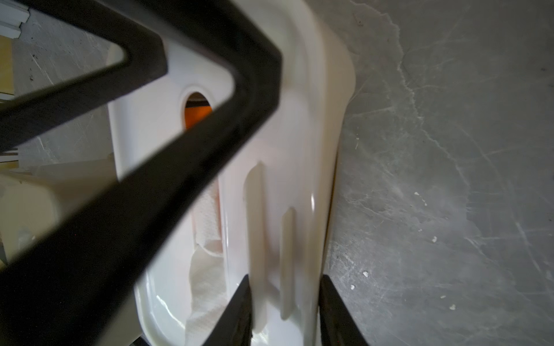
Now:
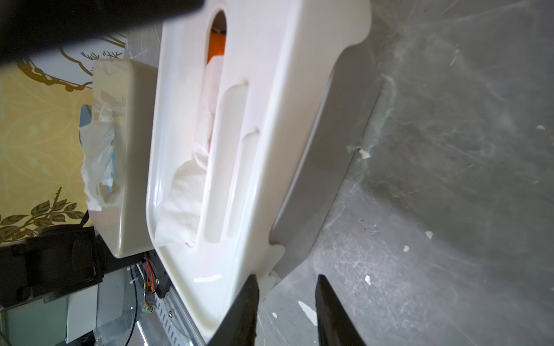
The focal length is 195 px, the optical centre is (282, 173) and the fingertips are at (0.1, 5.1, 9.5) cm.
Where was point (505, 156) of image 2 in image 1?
[401, 214]
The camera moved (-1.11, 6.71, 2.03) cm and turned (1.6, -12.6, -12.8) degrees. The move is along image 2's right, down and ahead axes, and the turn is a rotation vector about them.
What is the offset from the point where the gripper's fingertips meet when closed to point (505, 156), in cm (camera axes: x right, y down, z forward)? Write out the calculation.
In image 1: (401, 214)
Lens distortion: small
Corrected for the turn = (401, 214) rotated by (-1.6, 12.6, 12.8) degrees = (455, 263)
Disparity in y = 263 - 156 = 107 px
Pixels from centre = 263 - 173 = 90 px
Depth = (focal length * move down - pixels from centre * move ahead) / disparity = (195 * 6.71 - 90 * 2.03) / 107 = (1308.45 - 182.7) / 107 = 1125.75 / 107 = 10.5 cm
Right of the camera = (x - centre x) * depth / focal length = (505 - 282) * 10.5 / 195 = 12.0 cm
Down from the camera = (y - centre y) * depth / focal length = (156 - 173) * 10.5 / 195 = -0.9 cm
From the fingertips = (right, down, depth) - fingertips = (12.0, -0.9, 10.5) - (0.1, 5.1, 9.5) = (11.9, -6.0, 1.0) cm
Between the fingers? no
